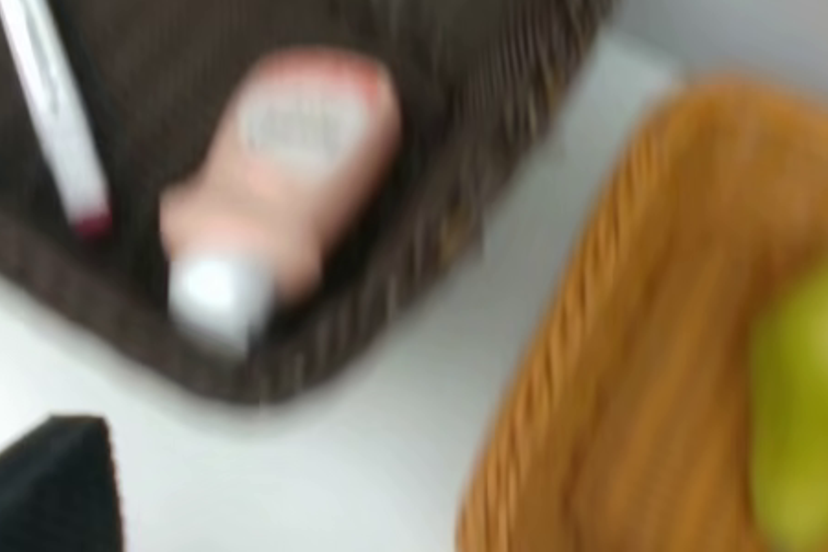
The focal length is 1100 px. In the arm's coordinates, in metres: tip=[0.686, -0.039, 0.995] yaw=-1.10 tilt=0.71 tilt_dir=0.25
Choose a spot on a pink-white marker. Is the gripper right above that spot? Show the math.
Pink-white marker: at (35, 43)
Where the gripper would land: (364, 508)
Offset right in the picture ≈ -0.119 m
Offset up in the picture ≈ 0.158 m
Picture right, in the arm's axes = (cos(yaw), sin(yaw)) = (cos(-1.10), sin(-1.10)) = (0.454, -0.891)
Picture up, in the arm's axes = (-sin(yaw), cos(yaw)) = (0.891, 0.454)
Move = offset right × picture right + offset up × picture up = -0.119 × (0.454, -0.891) + 0.158 × (0.891, 0.454) = (0.087, 0.178) m
Target = tip + move = (0.686, -0.039) + (0.087, 0.178) = (0.773, 0.139) m
Length of the move = √(0.087² + 0.178²) = 0.198 m
Lined up (within 0.02 m)? 0.198 ≥ 0.02, so no
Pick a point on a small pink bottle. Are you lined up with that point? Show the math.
Small pink bottle: at (308, 131)
Where the gripper would land: (364, 508)
Offset right in the picture ≈ -0.024 m
Offset up in the picture ≈ 0.114 m
Picture right, in the arm's axes = (cos(yaw), sin(yaw)) = (cos(-1.10), sin(-1.10)) = (0.454, -0.891)
Picture up, in the arm's axes = (-sin(yaw), cos(yaw)) = (0.891, 0.454)
Move = offset right × picture right + offset up × picture up = -0.024 × (0.454, -0.891) + 0.114 × (0.891, 0.454) = (0.091, 0.073) m
Target = tip + move = (0.686, -0.039) + (0.091, 0.073) = (0.777, 0.034) m
Length of the move = √(0.091² + 0.073²) = 0.117 m
Lined up (within 0.02 m)? 0.117 ≥ 0.02, so no
